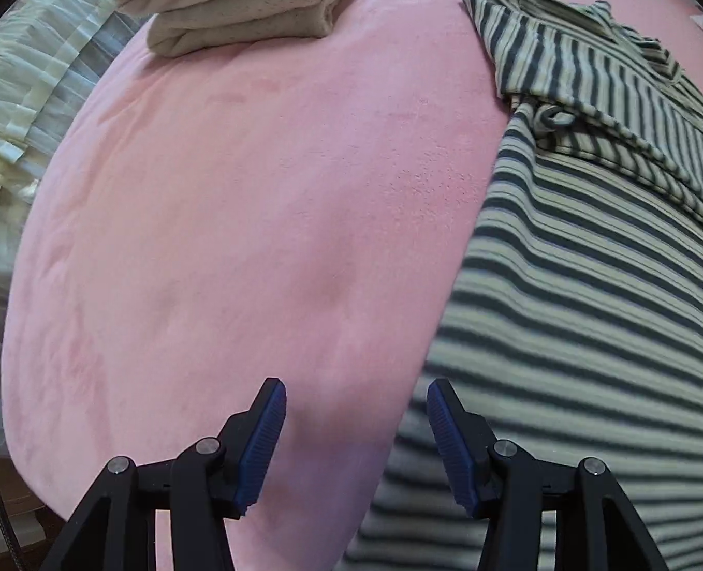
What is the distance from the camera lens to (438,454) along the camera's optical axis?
0.122 meters

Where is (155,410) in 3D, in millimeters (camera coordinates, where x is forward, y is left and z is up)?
(151, 115, -71)

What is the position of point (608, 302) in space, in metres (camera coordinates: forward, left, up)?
(0.127, -0.133, -0.006)

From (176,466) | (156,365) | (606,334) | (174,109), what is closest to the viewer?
(176,466)

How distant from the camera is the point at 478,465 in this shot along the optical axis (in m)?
0.066

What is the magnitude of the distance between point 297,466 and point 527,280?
0.467 feet

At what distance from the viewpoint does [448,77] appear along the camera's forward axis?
17.3 cm

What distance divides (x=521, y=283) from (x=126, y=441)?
0.809 feet

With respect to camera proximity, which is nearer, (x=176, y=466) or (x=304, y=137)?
(x=176, y=466)

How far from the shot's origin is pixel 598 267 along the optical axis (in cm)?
13.4

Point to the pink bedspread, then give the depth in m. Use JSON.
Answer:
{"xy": [230, 224], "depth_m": 0.168}

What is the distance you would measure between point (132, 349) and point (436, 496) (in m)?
0.188

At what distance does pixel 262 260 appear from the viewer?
6.30 inches

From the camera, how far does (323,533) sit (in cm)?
12.4

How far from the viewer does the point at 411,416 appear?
13.0 centimetres

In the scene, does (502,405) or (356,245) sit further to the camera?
(356,245)

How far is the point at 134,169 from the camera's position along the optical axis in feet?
0.631

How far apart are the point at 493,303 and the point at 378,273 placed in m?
0.056
